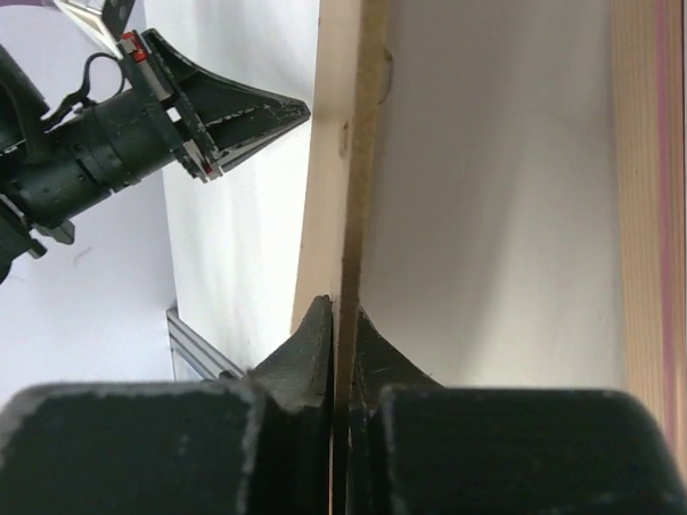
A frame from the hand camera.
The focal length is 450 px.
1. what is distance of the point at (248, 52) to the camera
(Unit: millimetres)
425 millimetres.
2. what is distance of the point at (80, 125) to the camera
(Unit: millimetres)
289 millimetres.
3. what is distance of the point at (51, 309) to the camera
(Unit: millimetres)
632 millimetres.
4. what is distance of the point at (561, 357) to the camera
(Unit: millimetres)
246 millimetres.
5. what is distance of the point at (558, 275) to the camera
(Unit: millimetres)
238 millimetres.
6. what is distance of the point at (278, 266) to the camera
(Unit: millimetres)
447 millimetres.
